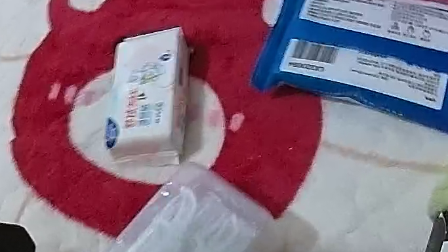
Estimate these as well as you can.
Q1. Tell me how wide the small white box seen at <151, 65> is.
A1. 4.6cm.

Q2. what is distance between the small white box seen at <151, 65> and the blue wipes packet seen at <413, 60>
A2. 15.3cm.

